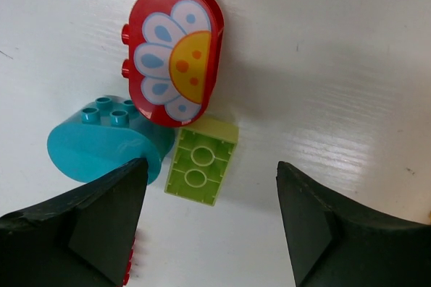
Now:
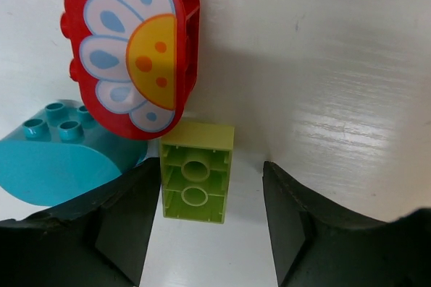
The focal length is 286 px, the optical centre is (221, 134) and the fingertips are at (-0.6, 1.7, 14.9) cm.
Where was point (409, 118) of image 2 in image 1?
[384, 126]
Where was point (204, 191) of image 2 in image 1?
[205, 175]
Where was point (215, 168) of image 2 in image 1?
[218, 157]
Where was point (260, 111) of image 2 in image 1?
[264, 113]
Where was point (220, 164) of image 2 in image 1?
[223, 154]
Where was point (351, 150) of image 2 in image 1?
[337, 151]
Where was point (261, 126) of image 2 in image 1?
[264, 125]
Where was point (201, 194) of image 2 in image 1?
[201, 177]
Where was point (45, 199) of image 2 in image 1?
[90, 177]
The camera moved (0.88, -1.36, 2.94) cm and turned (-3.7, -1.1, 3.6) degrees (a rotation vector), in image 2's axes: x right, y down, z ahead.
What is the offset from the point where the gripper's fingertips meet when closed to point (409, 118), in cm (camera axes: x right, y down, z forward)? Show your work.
Match in image 1: (384, 126)
Lens distortion: small
Corrected for the turn = (384, 126) rotated by (3.7, 1.1, -3.6) degrees = (391, 97)
Shift in y = 97 - 118 = -21 px
Pixels from centre = 97 - 134 = -37 px
Depth = (focal length * move down - pixels from centre * move ahead) / shift = (286 * (-1.36) - (-37) * 2.94) / (-21) = (-388.96 - (-108.78)) / (-21) = -280.18 / (-21) = 13.3 cm
Right of the camera: about 8.9 cm
Down from the camera: about -0.8 cm
Offset = (right, down, depth) - fingertips = (8.9, -0.8, 13.3) - (-0.6, 1.7, 14.9) = (9.5, -2.5, -1.6) cm
Would closing now pinch that exact spot? no
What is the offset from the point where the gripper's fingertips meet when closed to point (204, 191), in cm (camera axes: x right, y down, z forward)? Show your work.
Match in image 1: (205, 175)
Lens distortion: small
Corrected for the turn = (205, 175) rotated by (3.7, 1.1, -3.6) degrees = (213, 157)
Shift in y = 157 - 191 = -34 px
Pixels from centre = 157 - 134 = 23 px
Depth = (focal length * move down - pixels from centre * move ahead) / shift = (286 * (-1.36) - 23 * 2.94) / (-34) = (-388.96 - 67.62) / (-34) = -456.58 / (-34) = 13.4 cm
Right of the camera = (x - centre x) * depth / focal length = (204 - 221) * 13.4 / 286 = -0.8 cm
Down from the camera = (y - centre y) * depth / focal length = (191 - 134) * 13.4 / 286 = 2.7 cm
Offset = (right, down, depth) - fingertips = (-0.8, 2.7, 13.4) - (-0.6, 1.7, 14.9) = (-0.2, 1.0, -1.5) cm
Would closing now pinch that exact spot? yes
